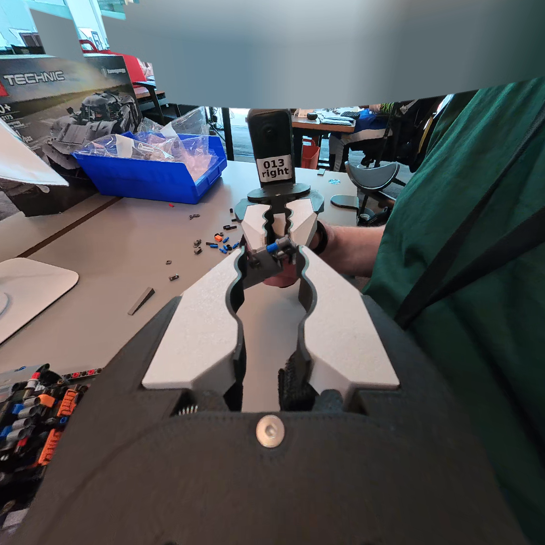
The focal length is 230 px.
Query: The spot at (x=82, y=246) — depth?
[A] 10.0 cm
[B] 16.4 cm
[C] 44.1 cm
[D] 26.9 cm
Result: C
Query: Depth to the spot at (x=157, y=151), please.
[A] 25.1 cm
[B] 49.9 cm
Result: B
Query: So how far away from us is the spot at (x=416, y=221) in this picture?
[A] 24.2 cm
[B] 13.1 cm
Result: A
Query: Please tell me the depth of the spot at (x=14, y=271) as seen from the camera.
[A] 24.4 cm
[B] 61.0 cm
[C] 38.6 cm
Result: C
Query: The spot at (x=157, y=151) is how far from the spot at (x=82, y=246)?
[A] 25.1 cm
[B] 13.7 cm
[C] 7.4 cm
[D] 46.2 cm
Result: A
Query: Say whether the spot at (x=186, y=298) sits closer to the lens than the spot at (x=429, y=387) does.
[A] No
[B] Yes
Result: A
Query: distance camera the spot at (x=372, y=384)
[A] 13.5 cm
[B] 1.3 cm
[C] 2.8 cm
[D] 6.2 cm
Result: D
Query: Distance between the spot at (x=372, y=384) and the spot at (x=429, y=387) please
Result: 1.5 cm
